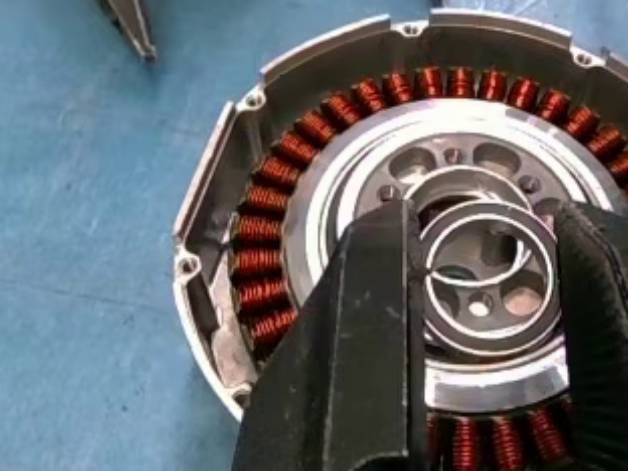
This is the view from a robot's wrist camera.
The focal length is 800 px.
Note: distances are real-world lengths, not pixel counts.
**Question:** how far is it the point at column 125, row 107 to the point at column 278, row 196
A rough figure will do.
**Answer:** 70 mm.

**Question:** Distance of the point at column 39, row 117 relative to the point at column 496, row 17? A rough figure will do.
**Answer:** 110 mm.

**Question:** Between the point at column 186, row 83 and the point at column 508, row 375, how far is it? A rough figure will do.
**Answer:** 116 mm.

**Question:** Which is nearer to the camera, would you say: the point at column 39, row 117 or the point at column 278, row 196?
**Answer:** The point at column 278, row 196.

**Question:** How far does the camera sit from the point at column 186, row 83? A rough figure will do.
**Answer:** 198 mm.

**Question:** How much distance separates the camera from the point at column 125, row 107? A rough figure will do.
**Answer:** 194 mm.

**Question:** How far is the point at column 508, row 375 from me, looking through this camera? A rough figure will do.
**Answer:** 118 mm.

